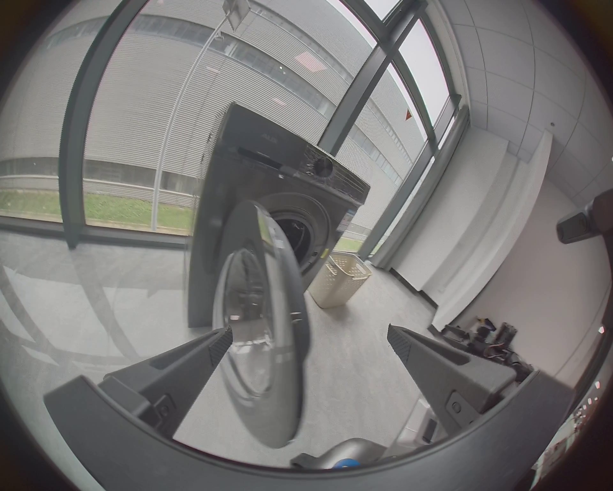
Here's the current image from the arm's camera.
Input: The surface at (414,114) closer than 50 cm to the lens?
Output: No.
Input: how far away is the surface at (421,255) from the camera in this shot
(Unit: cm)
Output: 218.7 cm.
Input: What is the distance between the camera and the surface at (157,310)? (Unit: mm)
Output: 565 mm.
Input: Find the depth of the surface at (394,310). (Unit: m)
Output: 1.588 m.
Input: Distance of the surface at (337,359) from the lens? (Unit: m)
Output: 0.819 m.
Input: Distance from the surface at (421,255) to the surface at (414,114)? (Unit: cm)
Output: 189.1 cm.
